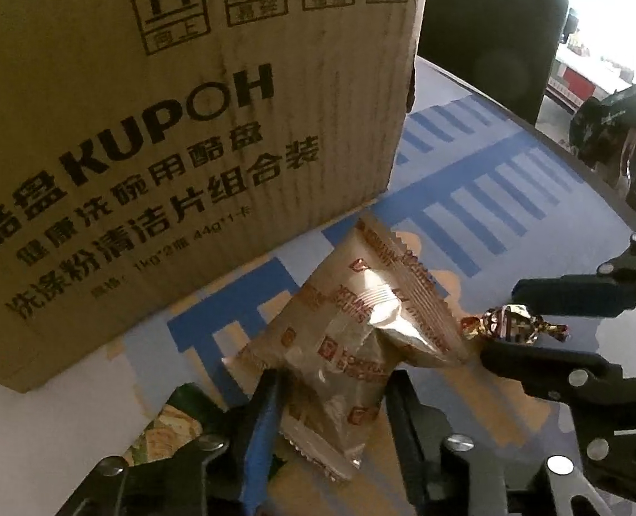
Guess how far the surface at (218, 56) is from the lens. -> approximately 7.7cm
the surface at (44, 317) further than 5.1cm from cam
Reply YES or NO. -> YES
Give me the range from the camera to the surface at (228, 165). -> approximately 11.0cm
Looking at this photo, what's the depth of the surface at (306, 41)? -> approximately 8.7cm
